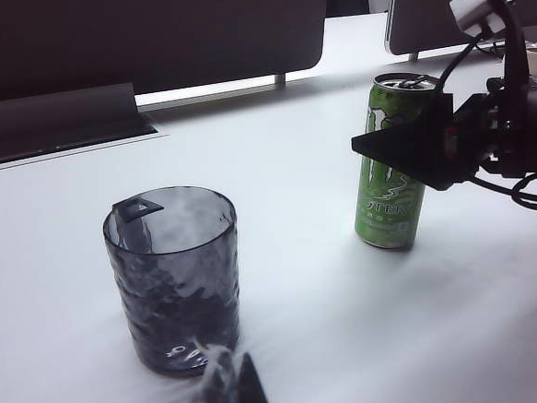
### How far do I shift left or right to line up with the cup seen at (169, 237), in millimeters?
About 66 mm left, I think.

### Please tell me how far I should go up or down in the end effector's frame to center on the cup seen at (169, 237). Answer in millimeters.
Move the gripper 84 mm down.

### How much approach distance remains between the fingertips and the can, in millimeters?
242 mm in the pointing direction.

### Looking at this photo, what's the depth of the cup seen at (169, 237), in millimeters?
I'd say 293 mm.

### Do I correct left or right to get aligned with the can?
right

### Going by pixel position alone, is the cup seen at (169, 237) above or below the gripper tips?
In the photo, the cup seen at (169, 237) is above the gripper tips.

